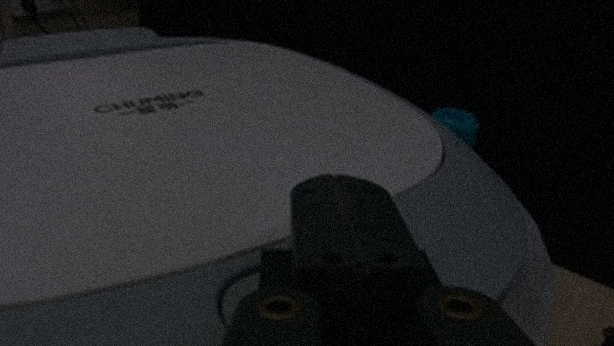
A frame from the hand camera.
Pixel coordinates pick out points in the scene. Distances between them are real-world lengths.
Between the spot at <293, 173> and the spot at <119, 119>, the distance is 66 millimeters.
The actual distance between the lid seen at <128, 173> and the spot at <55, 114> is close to 52 millimeters.
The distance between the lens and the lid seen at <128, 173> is 140 millimeters.
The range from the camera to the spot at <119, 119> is 174 millimeters.
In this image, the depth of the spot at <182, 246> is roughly 101 millimeters.
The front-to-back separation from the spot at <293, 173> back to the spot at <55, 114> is 26 millimeters.
